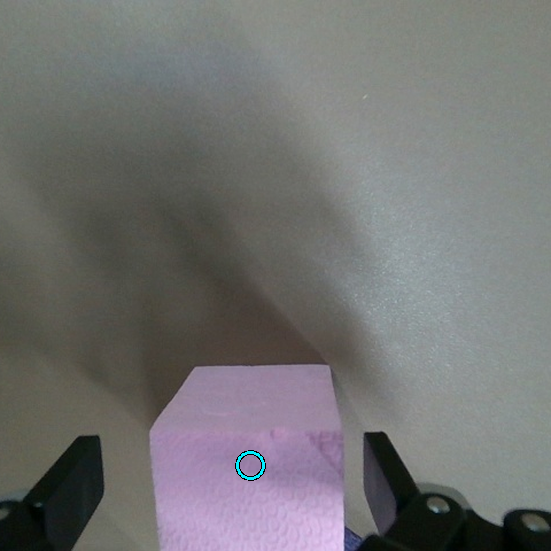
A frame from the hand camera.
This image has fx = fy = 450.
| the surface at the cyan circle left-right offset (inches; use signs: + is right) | 0.3 |
